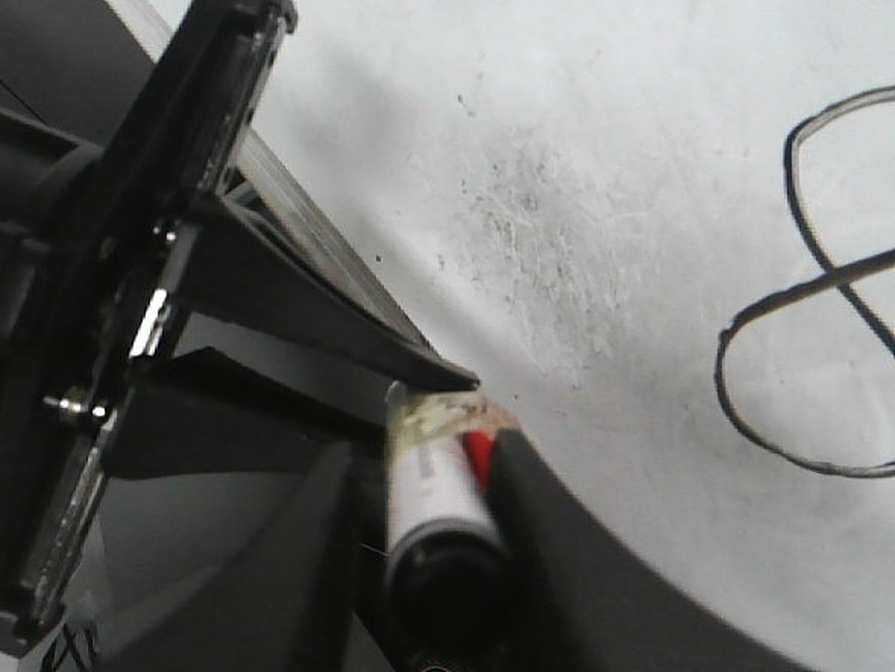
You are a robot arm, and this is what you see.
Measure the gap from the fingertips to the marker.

0.036m

